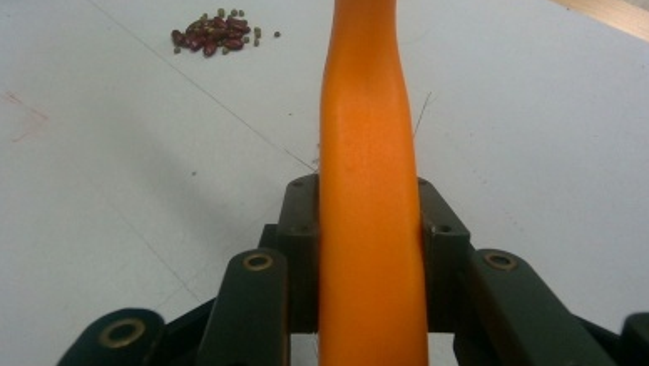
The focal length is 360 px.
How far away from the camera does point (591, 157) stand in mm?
240

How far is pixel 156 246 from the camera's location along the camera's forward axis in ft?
0.631

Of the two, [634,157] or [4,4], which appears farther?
[4,4]

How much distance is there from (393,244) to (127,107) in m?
0.228

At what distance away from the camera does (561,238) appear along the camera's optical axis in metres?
0.207

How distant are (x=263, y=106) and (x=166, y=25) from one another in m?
0.118

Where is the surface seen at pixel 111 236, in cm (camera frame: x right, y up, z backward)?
(-11.4, -2.9, -19.3)

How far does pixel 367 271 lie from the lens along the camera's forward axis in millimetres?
76

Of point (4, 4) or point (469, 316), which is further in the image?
point (4, 4)

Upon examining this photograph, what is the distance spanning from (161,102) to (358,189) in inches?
8.20

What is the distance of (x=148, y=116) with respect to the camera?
0.239m

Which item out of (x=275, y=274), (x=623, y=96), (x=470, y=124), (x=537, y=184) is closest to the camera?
(x=275, y=274)

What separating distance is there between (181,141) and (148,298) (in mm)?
98

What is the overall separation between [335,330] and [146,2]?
331 millimetres

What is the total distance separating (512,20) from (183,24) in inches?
11.07

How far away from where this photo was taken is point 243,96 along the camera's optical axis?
25.3 centimetres

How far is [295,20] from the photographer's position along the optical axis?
0.301 metres

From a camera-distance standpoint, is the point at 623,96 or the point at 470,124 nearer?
the point at 470,124

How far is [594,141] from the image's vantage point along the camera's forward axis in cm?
24.8

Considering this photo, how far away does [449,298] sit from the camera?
0.077 metres

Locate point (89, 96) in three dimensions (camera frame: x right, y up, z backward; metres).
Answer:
(-0.160, 0.059, -0.245)

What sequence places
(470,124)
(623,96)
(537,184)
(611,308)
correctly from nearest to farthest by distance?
(611,308), (537,184), (470,124), (623,96)

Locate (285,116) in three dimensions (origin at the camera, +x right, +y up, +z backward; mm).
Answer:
(-26, 45, -245)
